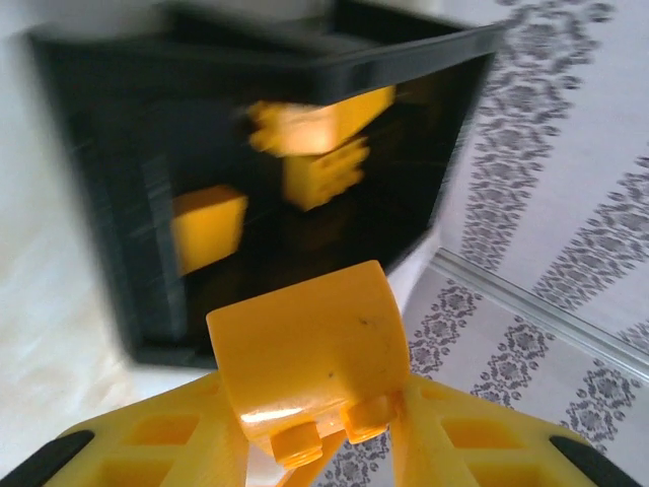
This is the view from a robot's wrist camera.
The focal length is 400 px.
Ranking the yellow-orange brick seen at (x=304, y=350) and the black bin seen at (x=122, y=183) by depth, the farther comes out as the black bin.
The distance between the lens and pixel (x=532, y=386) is 67 centimetres.
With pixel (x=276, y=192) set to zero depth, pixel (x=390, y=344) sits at -15 centimetres.
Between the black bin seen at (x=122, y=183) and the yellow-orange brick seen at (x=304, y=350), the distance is 7 centimetres.
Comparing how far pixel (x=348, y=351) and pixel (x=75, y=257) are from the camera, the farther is pixel (x=75, y=257).
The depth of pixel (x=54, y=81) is 9 centimetres.
